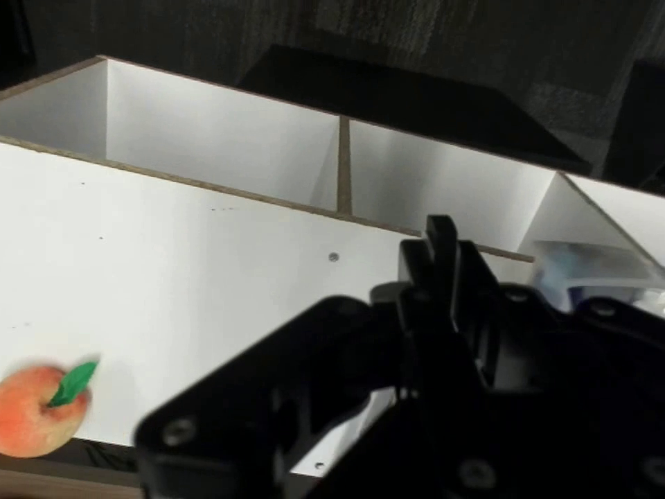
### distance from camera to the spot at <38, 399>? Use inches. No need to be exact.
about 16 in

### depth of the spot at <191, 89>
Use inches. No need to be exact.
about 25 in

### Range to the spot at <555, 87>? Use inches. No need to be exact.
about 43 in

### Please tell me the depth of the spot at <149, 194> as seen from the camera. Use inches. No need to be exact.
about 15 in

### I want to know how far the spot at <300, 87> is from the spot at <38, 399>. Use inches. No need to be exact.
about 22 in

